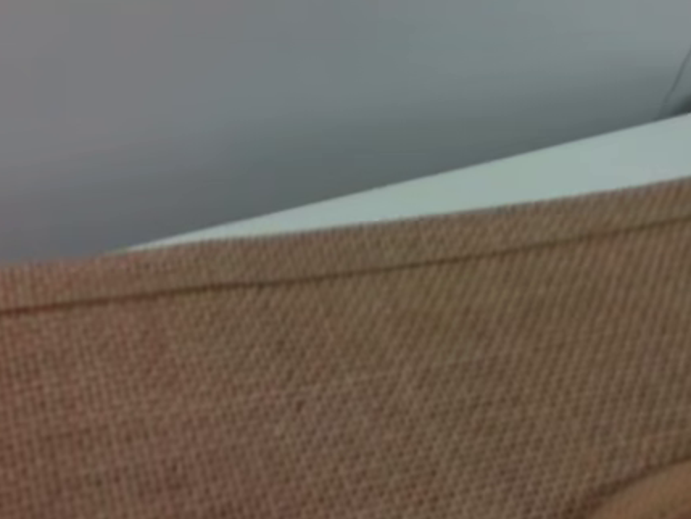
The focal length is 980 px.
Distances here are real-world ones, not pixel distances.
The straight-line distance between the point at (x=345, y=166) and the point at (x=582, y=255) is 0.12 m.
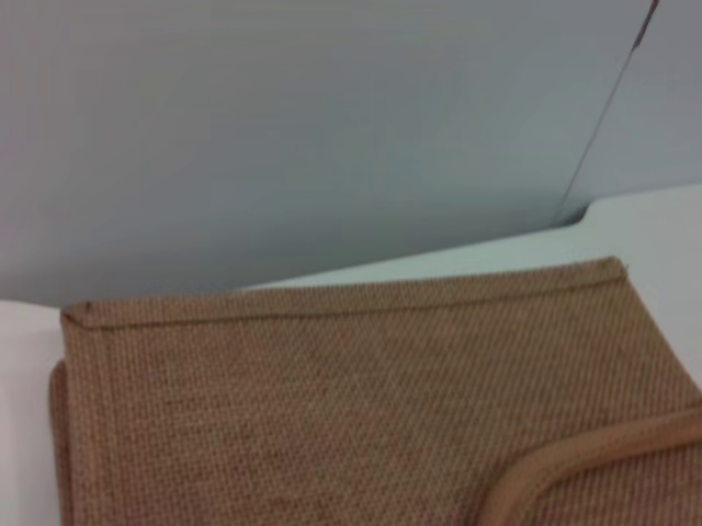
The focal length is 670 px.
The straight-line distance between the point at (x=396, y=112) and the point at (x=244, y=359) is 0.17 m.
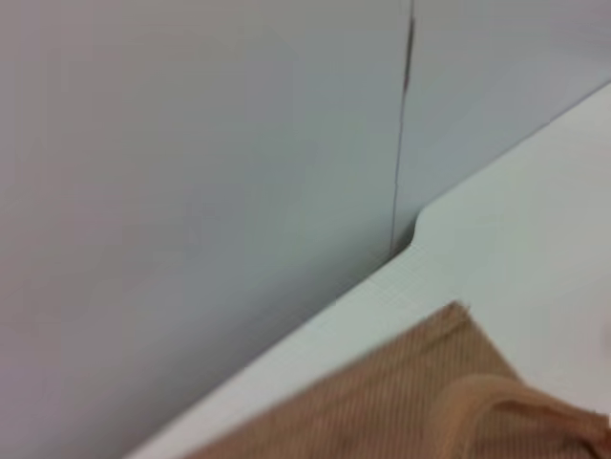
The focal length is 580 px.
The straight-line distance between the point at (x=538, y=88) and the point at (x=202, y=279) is 0.35 m.
